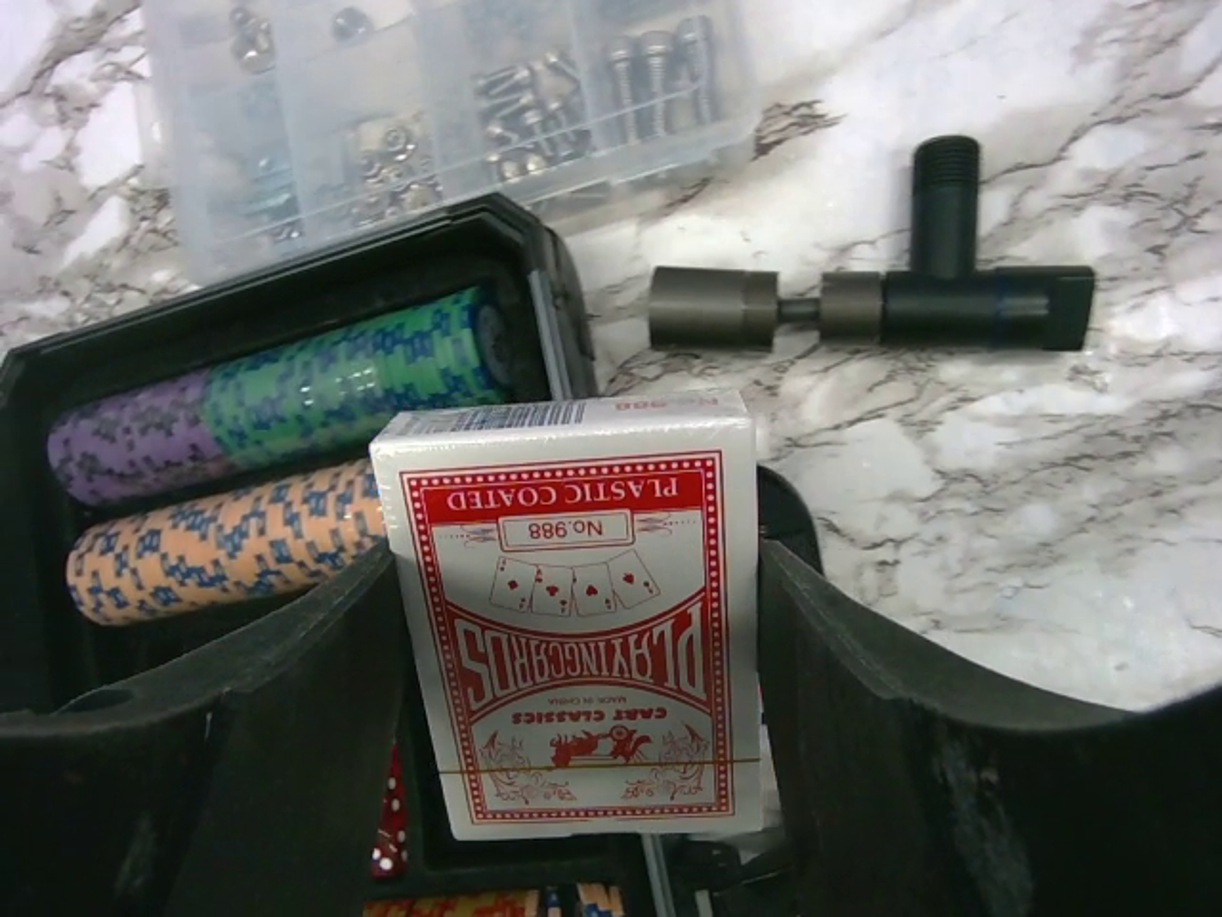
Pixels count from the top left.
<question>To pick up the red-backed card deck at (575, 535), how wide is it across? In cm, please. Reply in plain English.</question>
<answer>A gripper closing on the red-backed card deck at (575, 535) needs an opening of about 6.2 centimetres.</answer>
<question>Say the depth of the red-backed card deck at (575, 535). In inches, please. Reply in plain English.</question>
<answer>The range from the camera to the red-backed card deck at (575, 535) is 5.0 inches.</answer>
